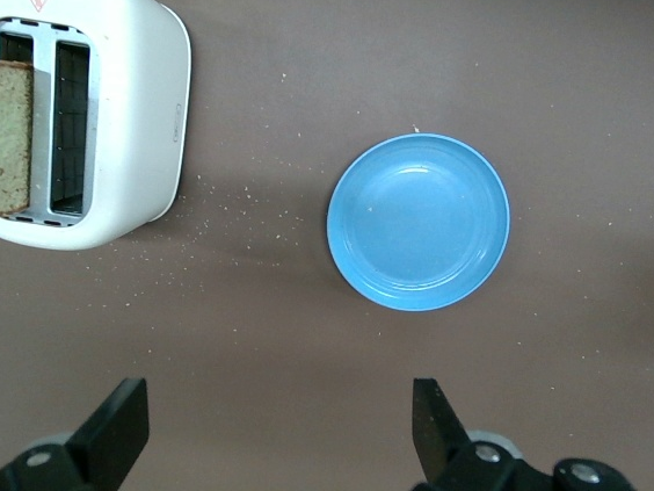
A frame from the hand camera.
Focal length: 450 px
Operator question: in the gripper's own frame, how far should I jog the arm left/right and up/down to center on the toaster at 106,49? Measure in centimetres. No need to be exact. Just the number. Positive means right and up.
(-14, +17)

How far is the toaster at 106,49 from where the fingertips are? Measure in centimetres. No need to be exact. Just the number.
28

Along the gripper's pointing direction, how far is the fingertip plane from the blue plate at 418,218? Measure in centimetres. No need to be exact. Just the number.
35

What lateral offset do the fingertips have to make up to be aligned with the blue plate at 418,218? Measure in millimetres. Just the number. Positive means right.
+131

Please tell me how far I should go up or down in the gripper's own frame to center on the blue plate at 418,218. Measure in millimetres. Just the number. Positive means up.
+31

